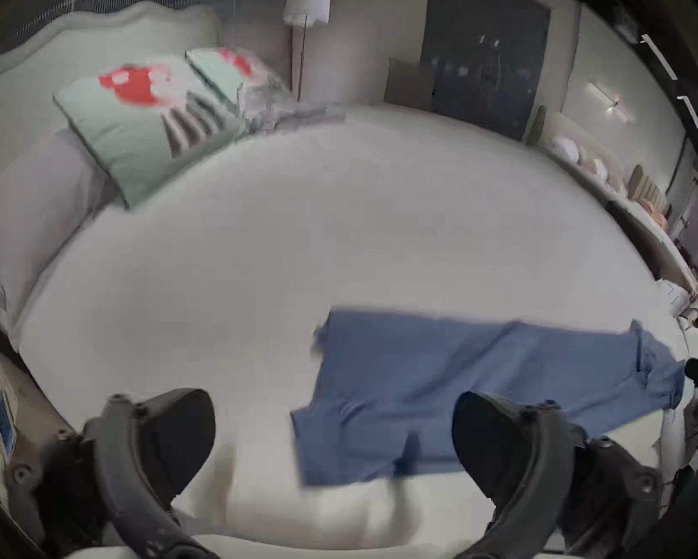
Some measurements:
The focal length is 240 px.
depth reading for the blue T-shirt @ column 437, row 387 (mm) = 167
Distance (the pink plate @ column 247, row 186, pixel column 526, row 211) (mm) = Not in view
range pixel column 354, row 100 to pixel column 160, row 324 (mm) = 2811
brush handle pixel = Not found
